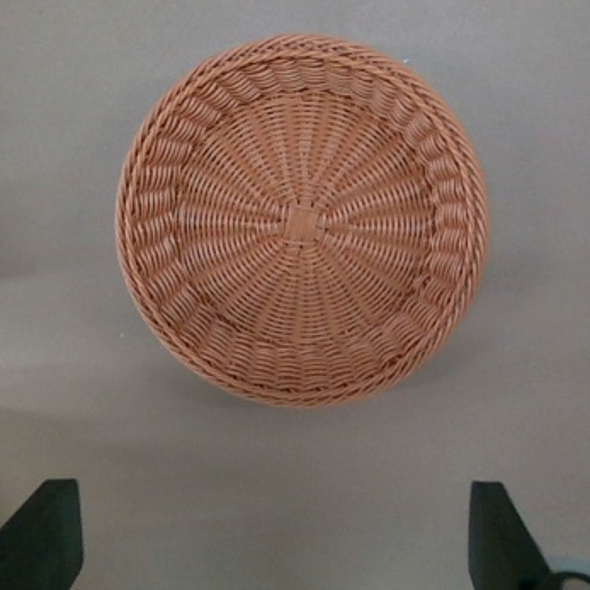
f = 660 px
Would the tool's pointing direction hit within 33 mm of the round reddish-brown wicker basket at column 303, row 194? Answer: no
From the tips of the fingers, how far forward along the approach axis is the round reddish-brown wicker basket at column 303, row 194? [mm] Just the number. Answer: 405
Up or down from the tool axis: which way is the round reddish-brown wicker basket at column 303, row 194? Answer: up
